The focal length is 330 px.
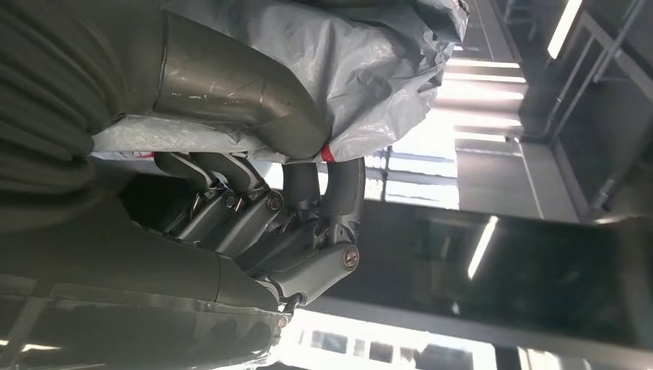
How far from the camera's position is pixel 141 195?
0.445 meters

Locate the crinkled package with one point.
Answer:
[346, 69]

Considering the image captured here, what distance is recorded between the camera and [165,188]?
45.2 centimetres

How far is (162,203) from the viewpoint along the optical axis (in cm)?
43.0

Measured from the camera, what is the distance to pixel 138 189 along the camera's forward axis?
456 mm
